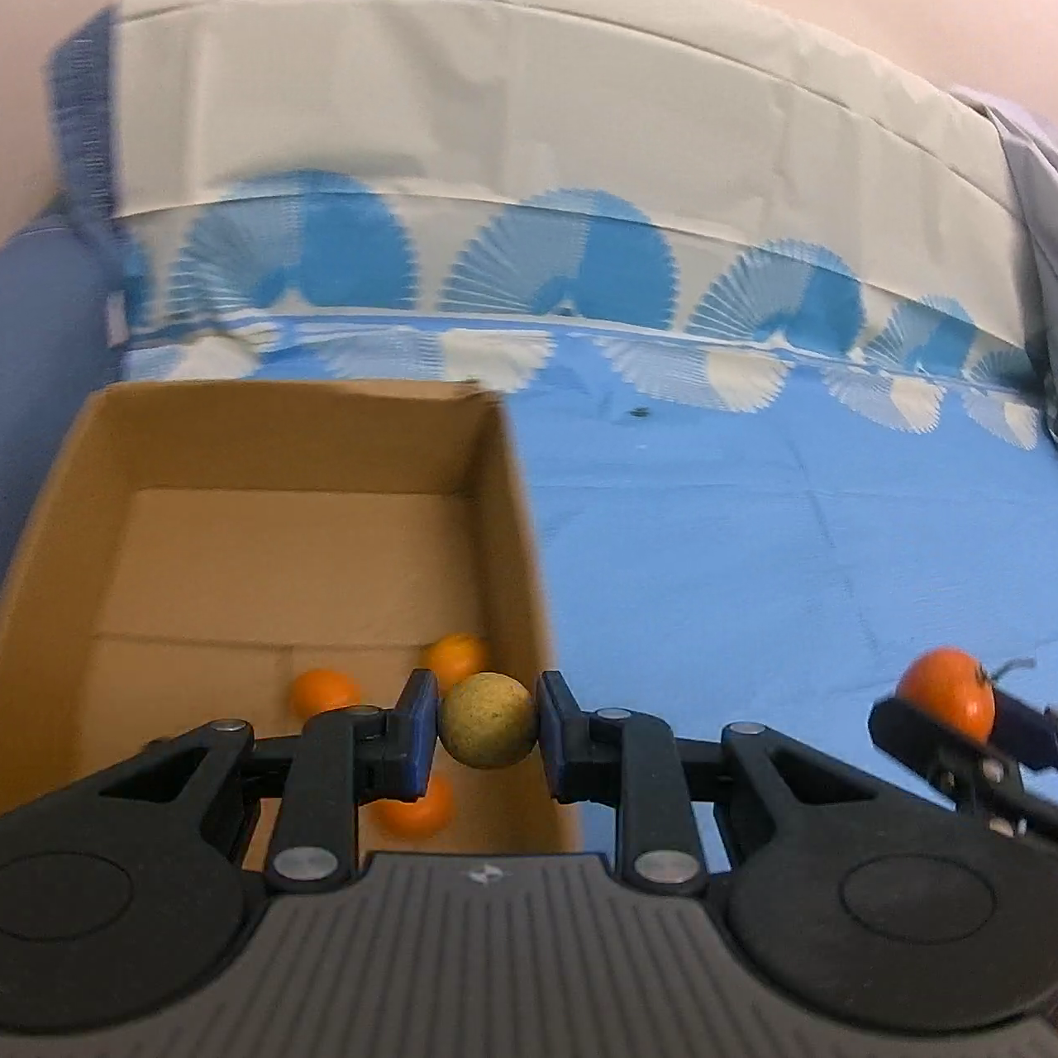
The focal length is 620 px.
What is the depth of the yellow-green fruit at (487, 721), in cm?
14.2
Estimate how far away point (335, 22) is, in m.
0.41
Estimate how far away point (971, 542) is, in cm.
54.5
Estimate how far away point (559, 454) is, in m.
0.54
